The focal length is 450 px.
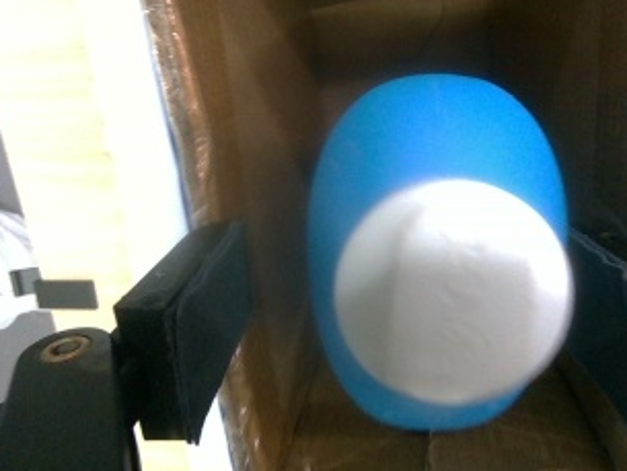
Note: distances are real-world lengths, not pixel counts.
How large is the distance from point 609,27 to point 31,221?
347 mm

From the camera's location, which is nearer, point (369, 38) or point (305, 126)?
point (305, 126)

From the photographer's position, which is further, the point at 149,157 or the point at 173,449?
the point at 173,449

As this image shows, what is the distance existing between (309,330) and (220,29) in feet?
0.349

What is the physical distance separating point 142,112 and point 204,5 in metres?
0.187

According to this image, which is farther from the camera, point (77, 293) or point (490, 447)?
point (77, 293)

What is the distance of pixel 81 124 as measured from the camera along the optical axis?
295mm

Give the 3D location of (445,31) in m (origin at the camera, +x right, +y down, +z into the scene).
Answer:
(0.067, -0.104, 0.221)

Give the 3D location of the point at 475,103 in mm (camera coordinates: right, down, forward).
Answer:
(31, -25, 82)

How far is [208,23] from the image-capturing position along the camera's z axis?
0.340ft

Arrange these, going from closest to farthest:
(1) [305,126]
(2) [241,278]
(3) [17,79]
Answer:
1. (2) [241,278]
2. (1) [305,126]
3. (3) [17,79]

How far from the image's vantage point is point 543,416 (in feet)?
0.388

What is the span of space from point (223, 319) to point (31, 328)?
1.311 meters

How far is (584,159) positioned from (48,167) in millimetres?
315

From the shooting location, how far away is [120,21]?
262mm

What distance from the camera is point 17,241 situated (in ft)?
3.530

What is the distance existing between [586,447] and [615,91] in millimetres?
87

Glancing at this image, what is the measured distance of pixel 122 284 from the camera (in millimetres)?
319

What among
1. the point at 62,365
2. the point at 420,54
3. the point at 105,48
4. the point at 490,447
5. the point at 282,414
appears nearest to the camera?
the point at 62,365

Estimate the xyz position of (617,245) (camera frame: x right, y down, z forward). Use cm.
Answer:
(5.5, 0.2, 7.5)

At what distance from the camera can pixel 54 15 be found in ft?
0.918

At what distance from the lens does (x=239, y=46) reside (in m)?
0.123

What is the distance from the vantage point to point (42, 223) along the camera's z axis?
0.321 meters
